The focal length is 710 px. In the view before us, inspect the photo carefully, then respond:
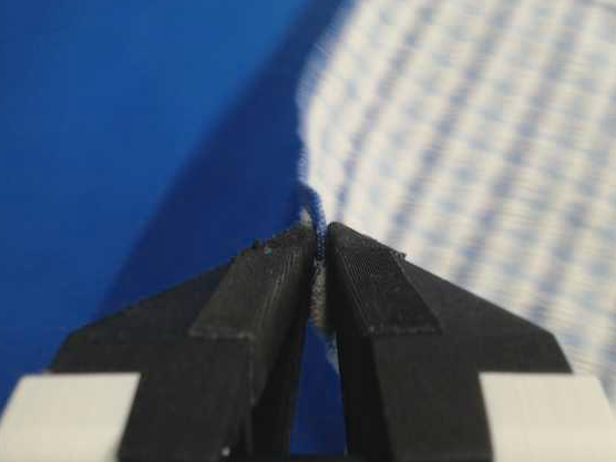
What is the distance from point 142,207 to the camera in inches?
9.42

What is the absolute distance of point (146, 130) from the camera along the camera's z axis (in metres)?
0.250

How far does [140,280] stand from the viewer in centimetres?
22.8

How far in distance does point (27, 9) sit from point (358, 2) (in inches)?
4.97

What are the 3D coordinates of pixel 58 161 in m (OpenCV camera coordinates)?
(-0.086, -0.024, 0.244)

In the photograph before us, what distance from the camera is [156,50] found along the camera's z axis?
0.859 feet

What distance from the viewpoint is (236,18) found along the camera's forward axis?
268 millimetres

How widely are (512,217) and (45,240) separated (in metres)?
0.157

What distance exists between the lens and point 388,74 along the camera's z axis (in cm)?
26.2

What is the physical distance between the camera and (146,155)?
24.6 cm

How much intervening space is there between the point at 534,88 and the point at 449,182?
5.3cm

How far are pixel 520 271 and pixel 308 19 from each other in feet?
0.405

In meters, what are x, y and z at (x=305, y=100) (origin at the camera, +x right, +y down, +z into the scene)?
(-0.001, -0.048, 0.256)

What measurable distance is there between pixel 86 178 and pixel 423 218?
0.116 m

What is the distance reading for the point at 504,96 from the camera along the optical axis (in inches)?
10.23

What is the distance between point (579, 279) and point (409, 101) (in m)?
0.087

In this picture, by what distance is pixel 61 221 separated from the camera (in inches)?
9.28

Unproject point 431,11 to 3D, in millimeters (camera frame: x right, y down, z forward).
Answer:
(48, -86, 273)
